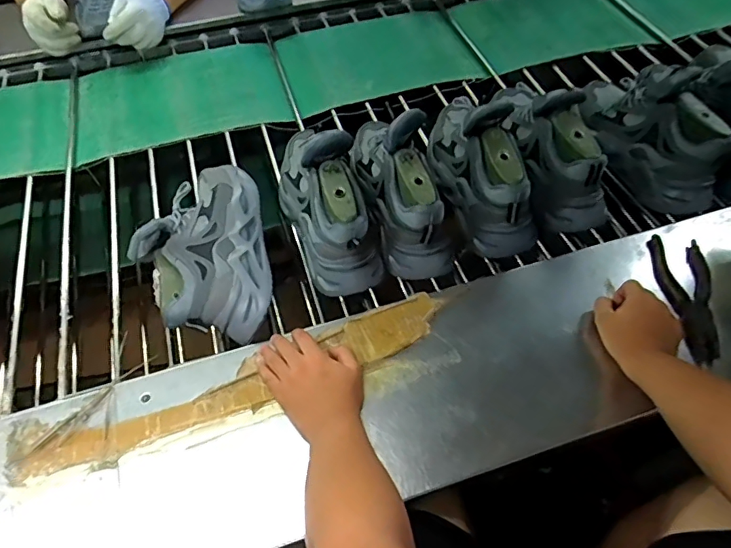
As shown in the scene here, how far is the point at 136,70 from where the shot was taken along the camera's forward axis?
42.82 inches

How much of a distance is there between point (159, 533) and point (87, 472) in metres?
0.113

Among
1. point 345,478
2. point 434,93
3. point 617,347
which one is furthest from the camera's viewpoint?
point 434,93

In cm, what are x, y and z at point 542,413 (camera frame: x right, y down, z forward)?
(20.9, 16.5, 58.8)

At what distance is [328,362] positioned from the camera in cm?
59.1

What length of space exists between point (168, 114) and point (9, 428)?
2.111ft

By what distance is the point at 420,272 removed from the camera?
2.383 feet

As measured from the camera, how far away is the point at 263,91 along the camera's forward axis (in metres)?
1.036

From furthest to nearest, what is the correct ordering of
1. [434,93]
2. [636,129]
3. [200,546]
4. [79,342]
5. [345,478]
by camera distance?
1. [79,342]
2. [434,93]
3. [636,129]
4. [200,546]
5. [345,478]

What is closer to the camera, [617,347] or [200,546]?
[200,546]

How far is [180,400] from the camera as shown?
1.984ft

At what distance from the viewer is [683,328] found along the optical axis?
64.6 cm

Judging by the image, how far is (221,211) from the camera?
71.6 cm

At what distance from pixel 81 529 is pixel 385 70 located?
0.979 meters

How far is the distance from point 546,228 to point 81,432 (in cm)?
72.4

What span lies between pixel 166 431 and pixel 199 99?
2.282 ft

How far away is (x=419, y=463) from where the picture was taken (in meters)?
0.562

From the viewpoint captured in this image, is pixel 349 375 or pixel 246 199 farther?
pixel 246 199

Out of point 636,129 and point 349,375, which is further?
point 636,129

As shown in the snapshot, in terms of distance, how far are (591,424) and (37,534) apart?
627mm

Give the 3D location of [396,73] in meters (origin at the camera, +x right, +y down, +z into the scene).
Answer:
(0.068, -0.442, 1.088)

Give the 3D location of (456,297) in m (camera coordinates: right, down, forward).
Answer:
(0.125, 0.032, 0.681)

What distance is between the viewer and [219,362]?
0.630 meters
